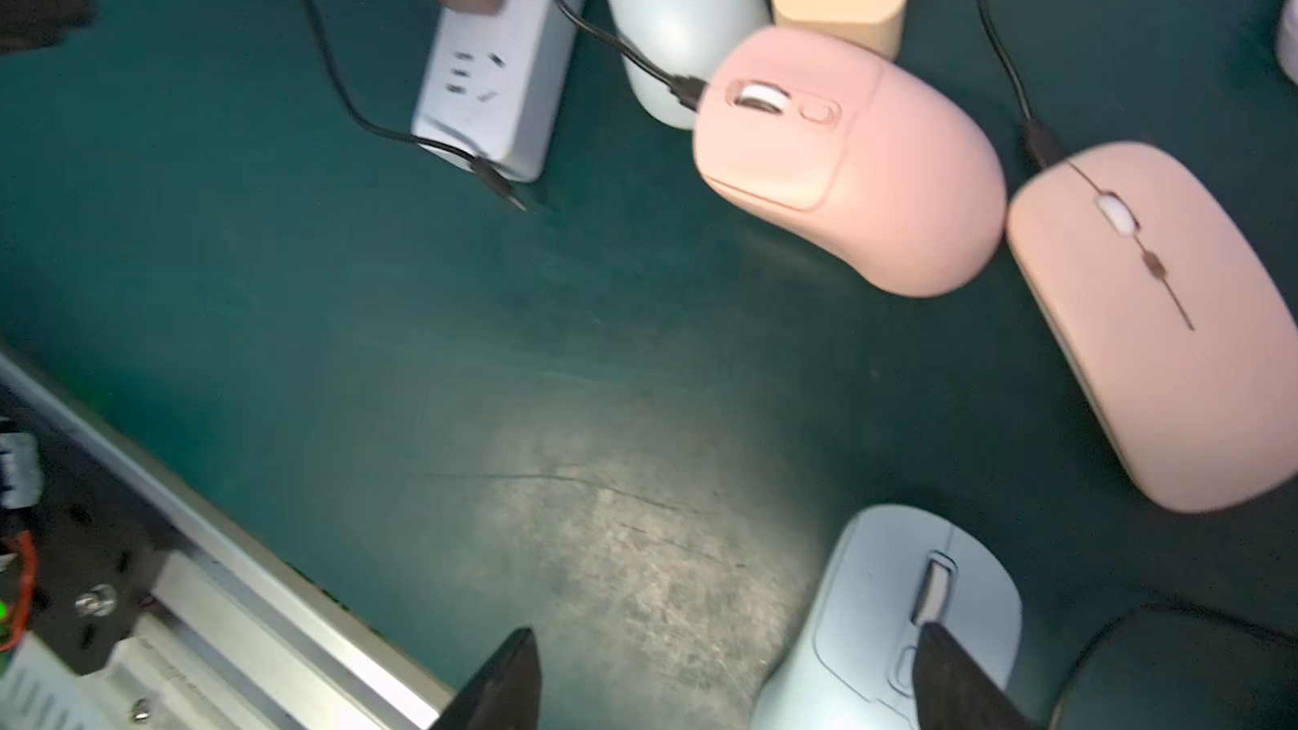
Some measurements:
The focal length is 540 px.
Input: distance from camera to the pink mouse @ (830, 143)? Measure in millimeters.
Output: Roughly 174 mm.
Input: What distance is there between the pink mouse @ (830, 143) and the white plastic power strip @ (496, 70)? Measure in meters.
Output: Roughly 0.138 m.
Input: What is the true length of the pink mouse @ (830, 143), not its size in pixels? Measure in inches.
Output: Roughly 4.4 in.
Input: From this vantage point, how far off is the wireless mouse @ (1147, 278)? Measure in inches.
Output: Roughly 6.6 in.
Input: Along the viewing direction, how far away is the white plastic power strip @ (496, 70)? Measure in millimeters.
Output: Roughly 216 mm.
